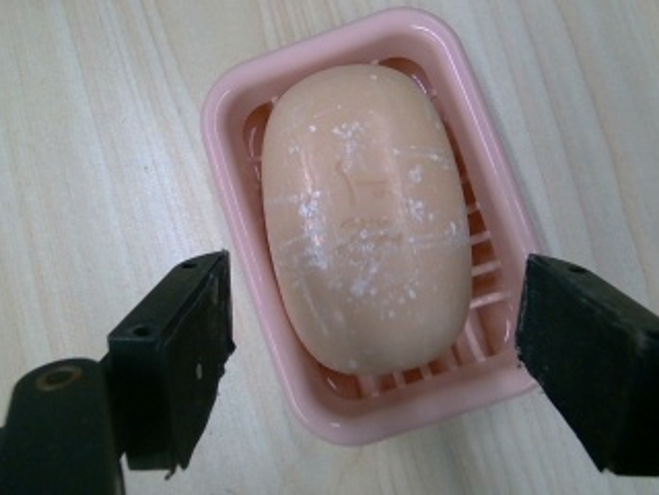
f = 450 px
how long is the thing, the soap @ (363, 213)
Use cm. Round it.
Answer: 9 cm.
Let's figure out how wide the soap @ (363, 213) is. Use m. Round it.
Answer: 0.06 m.
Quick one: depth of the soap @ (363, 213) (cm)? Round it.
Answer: 12 cm.
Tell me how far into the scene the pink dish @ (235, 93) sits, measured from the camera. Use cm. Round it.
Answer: 14 cm.
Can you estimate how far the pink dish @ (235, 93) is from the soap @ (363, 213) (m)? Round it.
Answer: 0.06 m.
